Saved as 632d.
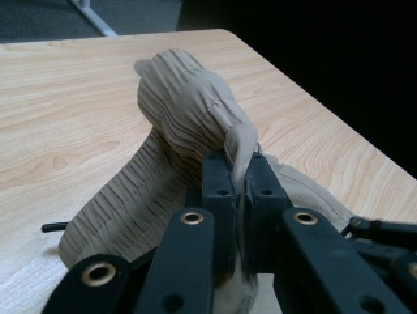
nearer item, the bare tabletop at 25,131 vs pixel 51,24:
bare tabletop at 25,131
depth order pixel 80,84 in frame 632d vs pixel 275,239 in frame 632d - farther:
pixel 80,84 in frame 632d
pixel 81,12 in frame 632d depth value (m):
1.698
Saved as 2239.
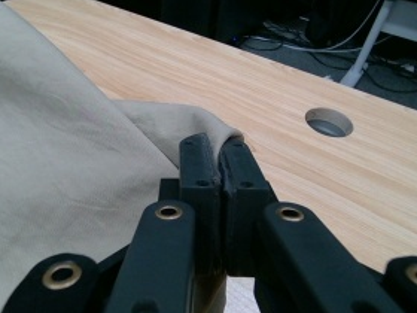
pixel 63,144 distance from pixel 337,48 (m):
1.999
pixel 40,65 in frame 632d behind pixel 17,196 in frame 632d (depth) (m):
0.102
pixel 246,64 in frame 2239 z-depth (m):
0.428
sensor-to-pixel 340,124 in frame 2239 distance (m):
0.354
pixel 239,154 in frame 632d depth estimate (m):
0.099
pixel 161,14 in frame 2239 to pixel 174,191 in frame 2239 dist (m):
1.459
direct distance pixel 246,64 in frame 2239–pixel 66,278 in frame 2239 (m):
0.404
